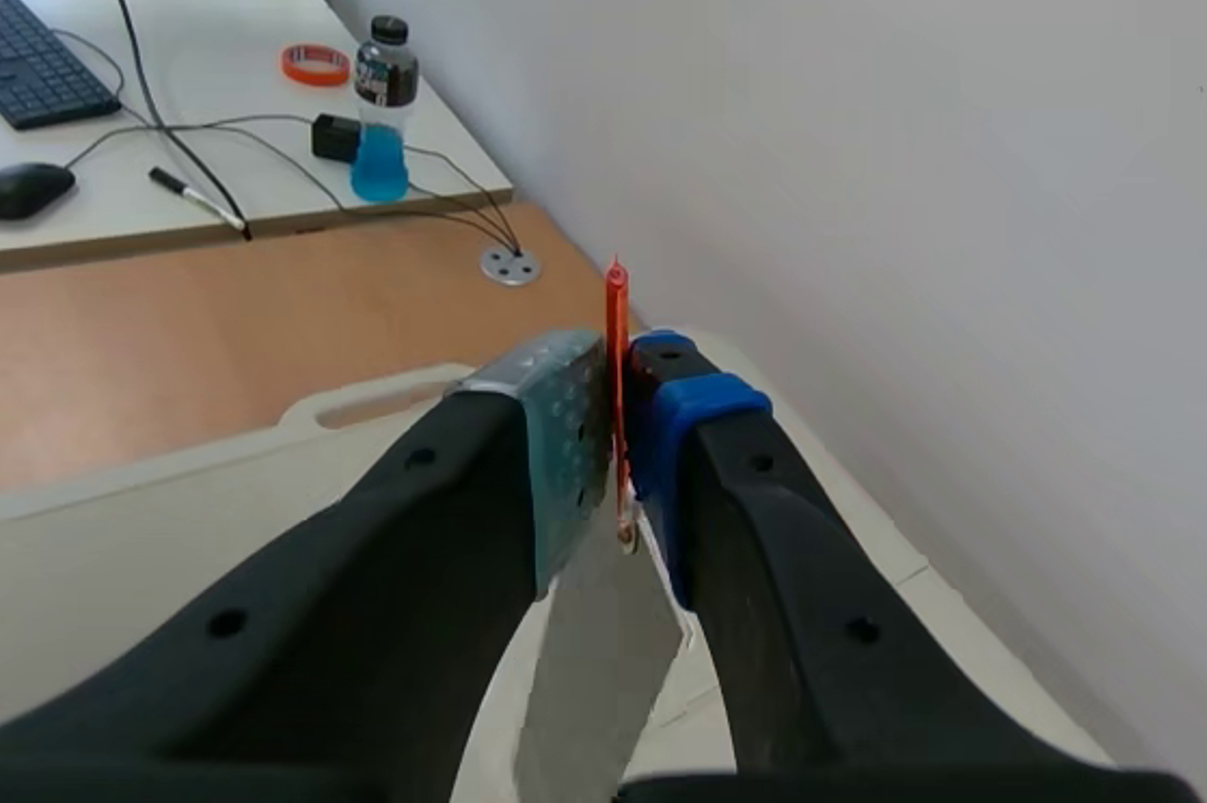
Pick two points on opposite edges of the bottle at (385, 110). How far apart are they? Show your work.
Physical span ≈ 22.8 cm
Edges: (383, 202), (388, 16)
Apparent span = √((388 − 383)² + (202 − 16)²) = 186 px
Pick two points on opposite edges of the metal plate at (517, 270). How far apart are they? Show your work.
Physical span ≈ 7.4 cm
Edges: (480, 264), (540, 269)
Apparent span = √((540 − 480)² + (269 − 264)²) = 60 px
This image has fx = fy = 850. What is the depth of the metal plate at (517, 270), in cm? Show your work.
Depth = focal length × physical span ÷ apparent span = 850 × 7.4 ÷ 60 = 104.8 cm
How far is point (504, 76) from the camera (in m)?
1.148
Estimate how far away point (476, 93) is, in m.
1.215
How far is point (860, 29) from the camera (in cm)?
70.8
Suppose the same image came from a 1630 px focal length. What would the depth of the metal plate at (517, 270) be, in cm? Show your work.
Depth = focal length × physical span ÷ apparent span = 1630 × 7.4 ÷ 60 = 201.0 cm
